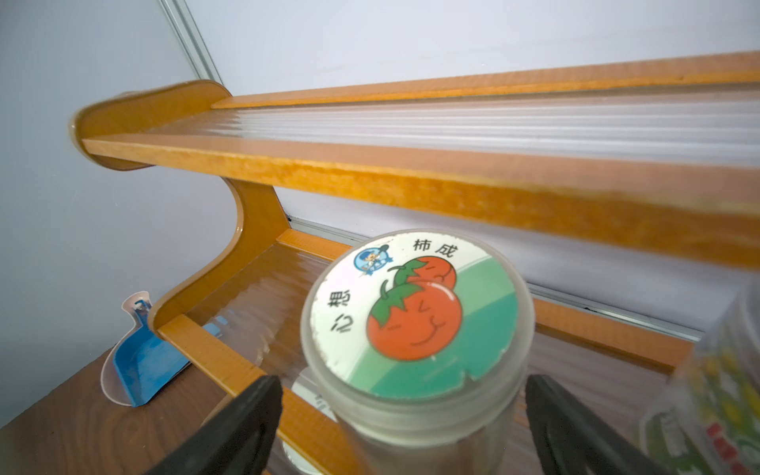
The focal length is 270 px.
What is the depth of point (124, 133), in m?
0.17
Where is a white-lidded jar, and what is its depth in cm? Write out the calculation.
Location: (418, 319)
Edge pixels: (304, 352), (528, 352)
Apparent size = 528 − 304 = 224 px
Actual size ≈ 7.7 cm
Distance = focal length × actual size / apparent size = 270 × 7.7 / 224 = 9.3 cm
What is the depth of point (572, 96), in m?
0.11
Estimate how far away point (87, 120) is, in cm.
16.4
